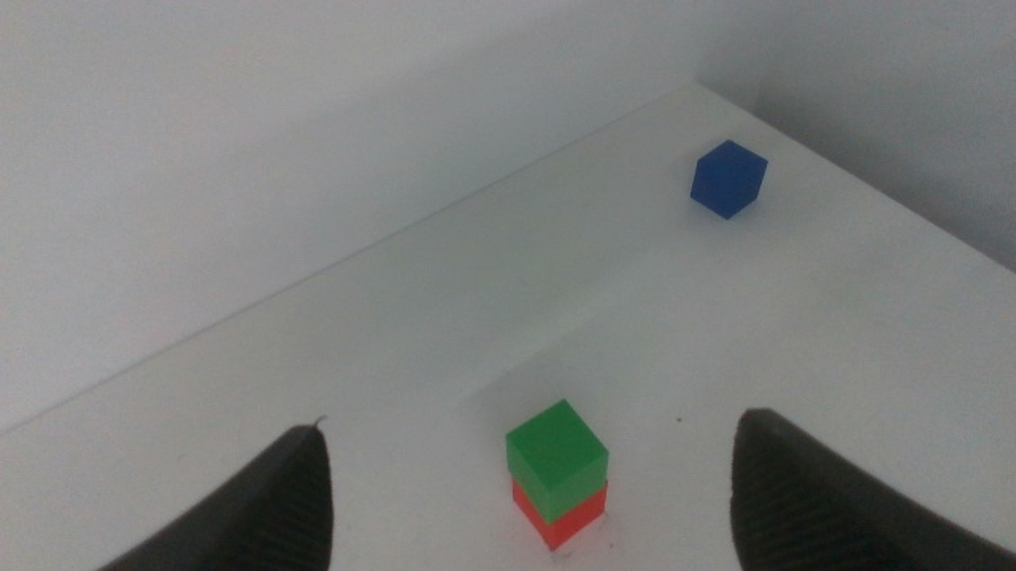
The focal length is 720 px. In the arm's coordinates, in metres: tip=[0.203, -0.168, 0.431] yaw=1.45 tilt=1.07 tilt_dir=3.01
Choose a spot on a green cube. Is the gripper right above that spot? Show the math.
Green cube: pixel (556, 448)
Going straight down, the gripper lands: below the picture
Gap right in the picture: about 0.027 m
Gap up in the picture: about 0.175 m
Picture right, in the arm's axes = (cos(yaw), sin(yaw)) = (cos(1.45), sin(1.45)) = (0.121, 0.993)
Picture up, in the arm's axes = (-sin(yaw), cos(yaw)) = (-0.993, 0.121)
Move = gap right * picture right + gap up * picture up = 0.027 * (0.121, 0.993) + 0.175 * (-0.993, 0.121) = (-0.171, 0.048) m
Target = tip + move = (0.203, -0.168) + (-0.171, 0.048) = (0.032, -0.120) m
Distance to move = sqrt((-0.171)^2 + 0.048^2) = 0.178 m
Lined up (within 0.02 m)? 0.178 >= 0.02, so no
